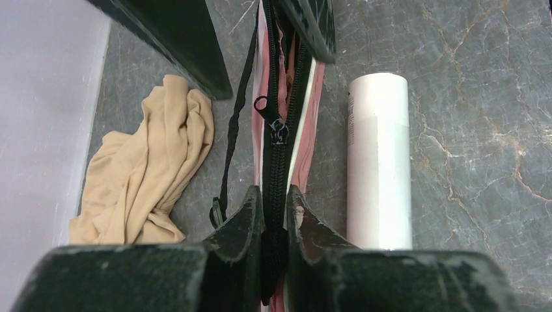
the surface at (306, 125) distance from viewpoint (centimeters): 15
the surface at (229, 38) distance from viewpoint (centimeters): 46
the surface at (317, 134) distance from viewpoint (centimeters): 37
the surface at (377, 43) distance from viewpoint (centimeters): 37
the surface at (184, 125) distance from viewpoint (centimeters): 42
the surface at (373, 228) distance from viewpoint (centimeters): 27
